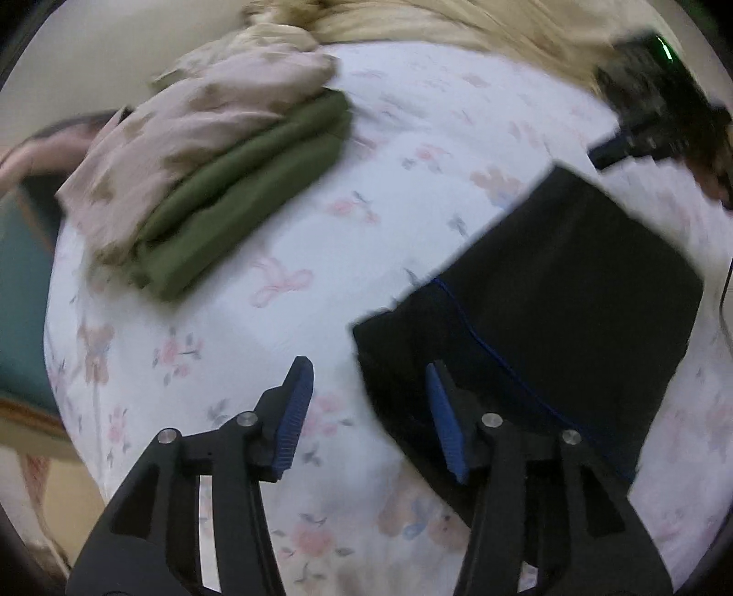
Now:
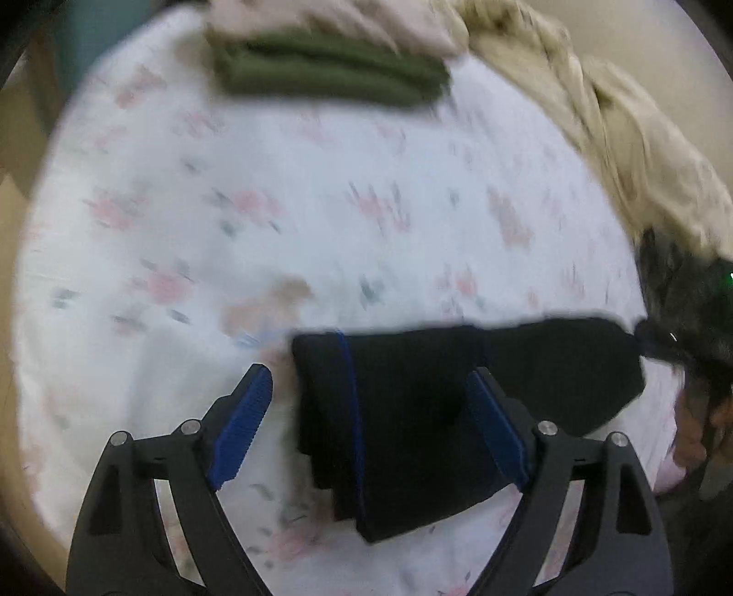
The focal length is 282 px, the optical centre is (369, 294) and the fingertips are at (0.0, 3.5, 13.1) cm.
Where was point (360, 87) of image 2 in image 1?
[280, 186]
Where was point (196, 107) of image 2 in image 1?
[158, 338]
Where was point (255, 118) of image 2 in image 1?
[216, 306]
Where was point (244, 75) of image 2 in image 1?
[170, 274]
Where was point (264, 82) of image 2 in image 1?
[193, 260]
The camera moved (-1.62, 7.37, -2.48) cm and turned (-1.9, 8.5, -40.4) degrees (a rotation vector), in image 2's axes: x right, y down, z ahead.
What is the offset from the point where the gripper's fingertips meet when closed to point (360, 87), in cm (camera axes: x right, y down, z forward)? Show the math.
In image 1: (280, 186)
Lens distortion: too large to triangulate
Estimated depth ≈ 23.3 cm
Right of the camera ≈ -0.9 cm
Down from the camera ≈ -21.4 cm
Offset = (right, down, depth) − fingertips = (-0.9, -21.4, 23.3) − (0.0, 3.5, 13.1) = (-0.9, -24.9, 10.2) cm
If I closed now, would that point be between the fingertips? no
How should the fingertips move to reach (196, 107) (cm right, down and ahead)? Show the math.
In image 1: (158, 338)
Lens distortion: too large to triangulate
Estimated depth ≈ 17.9 cm
Right of the camera ≈ -15.8 cm
Down from the camera ≈ -17.1 cm
Offset = (right, down, depth) − fingertips = (-15.8, -17.1, 17.9) − (0.0, 3.5, 13.1) = (-15.8, -20.6, 4.8) cm
If I closed now, would that point be between the fingertips? no
